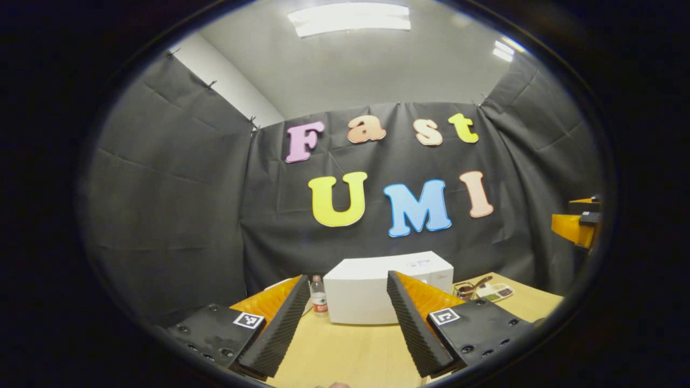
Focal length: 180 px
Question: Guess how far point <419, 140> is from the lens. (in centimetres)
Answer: 100.1 cm.

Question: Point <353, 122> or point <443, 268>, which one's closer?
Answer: Point <443, 268>.

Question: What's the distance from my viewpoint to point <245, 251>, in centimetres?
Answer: 97.1 cm.

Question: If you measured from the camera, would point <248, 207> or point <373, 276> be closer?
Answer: Point <373, 276>.

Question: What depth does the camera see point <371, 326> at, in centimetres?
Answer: 47.1 cm.

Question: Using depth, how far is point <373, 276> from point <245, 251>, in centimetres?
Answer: 91.2 cm.

